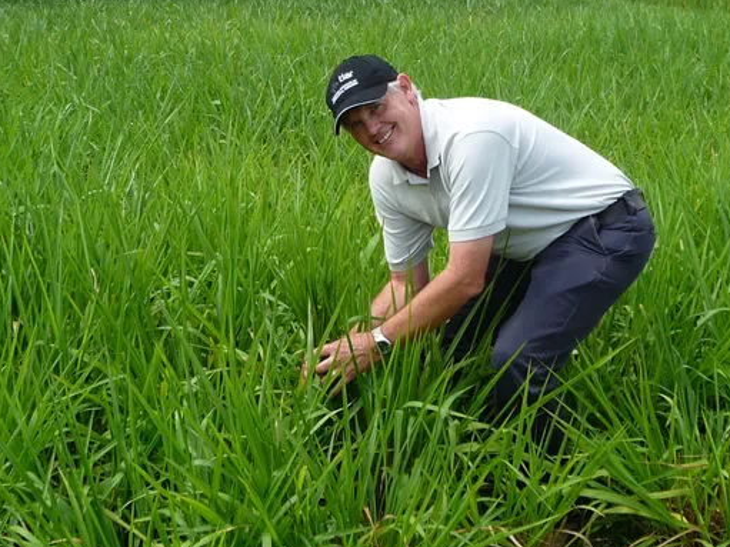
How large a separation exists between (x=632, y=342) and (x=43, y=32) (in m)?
5.72

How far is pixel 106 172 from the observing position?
150 inches

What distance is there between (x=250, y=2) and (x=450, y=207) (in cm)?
850

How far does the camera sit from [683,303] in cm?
315

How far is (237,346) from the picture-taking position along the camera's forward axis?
9.75ft

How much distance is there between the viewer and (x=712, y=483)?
8.56ft

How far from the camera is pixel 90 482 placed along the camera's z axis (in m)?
2.37

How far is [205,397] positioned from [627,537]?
101 centimetres

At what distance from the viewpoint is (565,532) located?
264cm

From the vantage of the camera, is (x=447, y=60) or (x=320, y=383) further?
(x=447, y=60)

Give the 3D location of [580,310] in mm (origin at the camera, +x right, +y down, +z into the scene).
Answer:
(490, 83, 2730)

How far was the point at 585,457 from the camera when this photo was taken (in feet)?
8.44

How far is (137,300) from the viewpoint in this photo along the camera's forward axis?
9.65ft

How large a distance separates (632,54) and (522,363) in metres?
4.56

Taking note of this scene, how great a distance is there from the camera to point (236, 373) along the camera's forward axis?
244 centimetres

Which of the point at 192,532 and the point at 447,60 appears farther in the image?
the point at 447,60

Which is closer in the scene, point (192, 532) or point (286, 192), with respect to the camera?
point (192, 532)

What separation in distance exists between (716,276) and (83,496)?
1.81 metres

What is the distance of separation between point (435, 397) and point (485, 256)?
41cm

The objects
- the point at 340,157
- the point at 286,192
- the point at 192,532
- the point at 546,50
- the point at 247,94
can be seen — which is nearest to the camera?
the point at 192,532

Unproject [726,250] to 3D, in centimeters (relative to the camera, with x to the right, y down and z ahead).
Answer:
(97, -6, 321)

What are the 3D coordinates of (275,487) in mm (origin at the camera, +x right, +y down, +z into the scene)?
(-169, 400, 2270)

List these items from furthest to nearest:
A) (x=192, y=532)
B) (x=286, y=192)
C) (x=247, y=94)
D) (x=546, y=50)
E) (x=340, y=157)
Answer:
1. (x=546, y=50)
2. (x=247, y=94)
3. (x=340, y=157)
4. (x=286, y=192)
5. (x=192, y=532)
